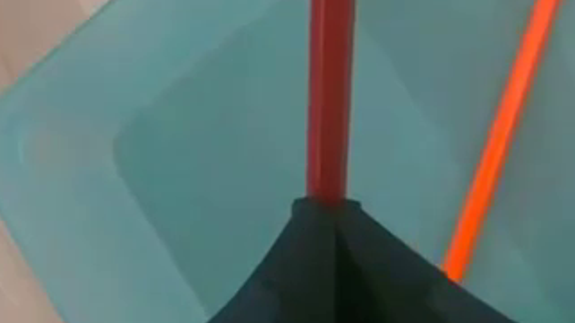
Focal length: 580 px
Is point (199, 0) in front of point (439, 275), as seen from the camera? Return a boolean. -> false
i need the depth for point (8, 76)
I need it in inches. Roughly is fine. Tell me briefly. -> Estimated at 11 in.
What's the z-distance of point (246, 79) from the camera in inches? Roughly is fine. Tell me briefly. -> 9 in.
Let me check the distance from point (439, 275) to point (244, 259). I need it in inches. Roughly is fine. Tell me briefly. -> ~7 in
